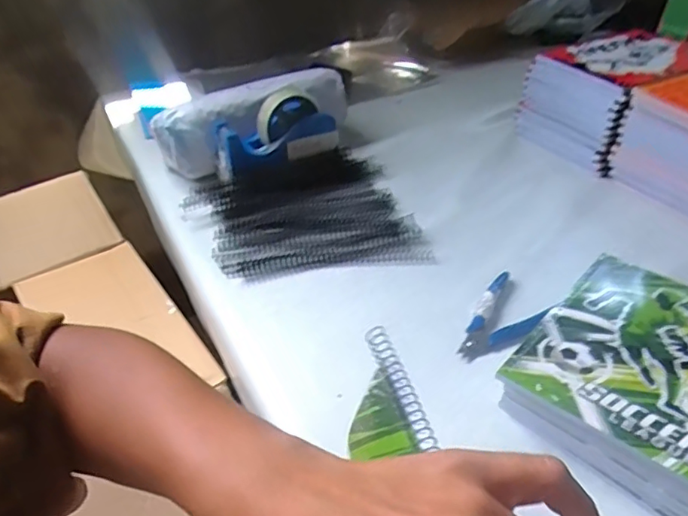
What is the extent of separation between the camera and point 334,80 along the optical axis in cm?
78.8

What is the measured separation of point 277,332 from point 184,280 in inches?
6.46

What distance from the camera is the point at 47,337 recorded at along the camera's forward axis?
28.5 cm

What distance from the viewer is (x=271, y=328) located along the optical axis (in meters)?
0.548

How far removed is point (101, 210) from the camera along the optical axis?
0.924m

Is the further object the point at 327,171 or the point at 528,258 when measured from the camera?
the point at 327,171

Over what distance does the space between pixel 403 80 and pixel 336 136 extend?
12.56 inches

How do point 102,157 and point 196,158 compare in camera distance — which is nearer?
point 196,158

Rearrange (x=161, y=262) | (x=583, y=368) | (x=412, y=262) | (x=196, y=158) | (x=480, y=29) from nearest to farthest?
(x=583, y=368) < (x=412, y=262) < (x=196, y=158) < (x=480, y=29) < (x=161, y=262)

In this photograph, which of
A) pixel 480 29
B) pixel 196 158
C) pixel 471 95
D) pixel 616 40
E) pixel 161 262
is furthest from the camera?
pixel 161 262

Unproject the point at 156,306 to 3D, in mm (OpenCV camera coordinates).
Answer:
(-248, 64, 731)

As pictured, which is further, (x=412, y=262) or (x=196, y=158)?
(x=196, y=158)

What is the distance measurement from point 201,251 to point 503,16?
78.0 cm

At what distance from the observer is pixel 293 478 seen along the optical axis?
19.2cm

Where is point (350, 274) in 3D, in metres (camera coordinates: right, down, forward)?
(0.007, 0.018, 0.605)

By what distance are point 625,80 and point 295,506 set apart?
2.281ft

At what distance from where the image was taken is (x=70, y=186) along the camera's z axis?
0.887 m

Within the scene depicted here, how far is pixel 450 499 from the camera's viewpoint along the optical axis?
175 mm

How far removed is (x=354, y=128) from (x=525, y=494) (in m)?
0.707

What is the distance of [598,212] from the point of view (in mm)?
707

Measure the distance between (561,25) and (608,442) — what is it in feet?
3.173

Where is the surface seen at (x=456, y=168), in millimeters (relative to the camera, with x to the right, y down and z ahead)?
(152, -120, 772)

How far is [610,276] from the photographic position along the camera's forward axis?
0.508 meters
